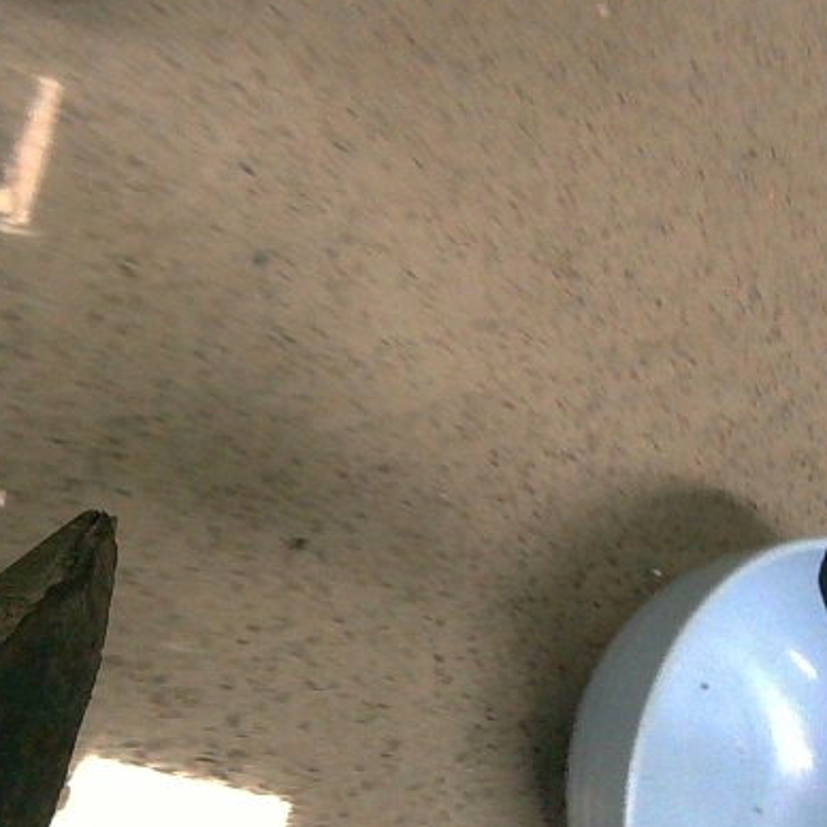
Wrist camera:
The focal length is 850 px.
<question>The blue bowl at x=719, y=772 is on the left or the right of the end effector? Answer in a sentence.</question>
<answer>That's right.</answer>
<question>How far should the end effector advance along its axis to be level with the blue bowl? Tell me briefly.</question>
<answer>8.3 cm forward.</answer>
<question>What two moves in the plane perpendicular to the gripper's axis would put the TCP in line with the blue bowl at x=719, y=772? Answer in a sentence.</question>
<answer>It's 9.1 cm right and 15.8 cm down.</answer>
